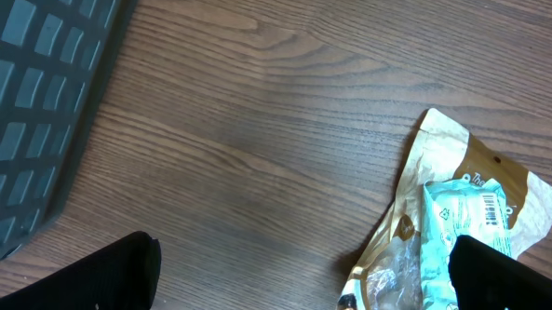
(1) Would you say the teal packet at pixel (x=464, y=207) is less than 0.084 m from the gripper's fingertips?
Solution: nope
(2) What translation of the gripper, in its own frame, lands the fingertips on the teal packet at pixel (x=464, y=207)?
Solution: 0.131 m right, 0.078 m down, 0.121 m forward
